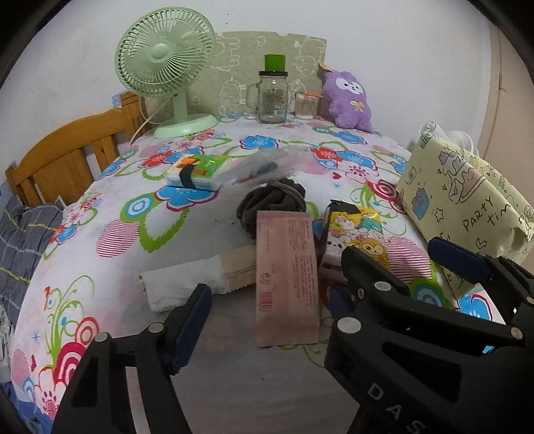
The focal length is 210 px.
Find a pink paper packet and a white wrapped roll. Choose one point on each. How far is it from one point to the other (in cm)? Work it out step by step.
Pink paper packet: at (284, 277), depth ≈ 12.6 cm
White wrapped roll: at (187, 284), depth ≈ 12.4 cm
Offset across the image ≈ 6.3 cm
Depth offset = 12.6 - 12.4 = 0.2 cm
Distance = sqrt(offset across the image^2 + depth offset^2) = sqrt(6.3^2 + 0.2^2) = 6.3 cm
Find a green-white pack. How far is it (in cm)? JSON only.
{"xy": [197, 170], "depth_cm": 22.0}
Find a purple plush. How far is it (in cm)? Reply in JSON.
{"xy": [349, 100], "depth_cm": 44.8}
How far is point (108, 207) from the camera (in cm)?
21.0
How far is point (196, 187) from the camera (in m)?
0.229
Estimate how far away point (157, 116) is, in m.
0.503
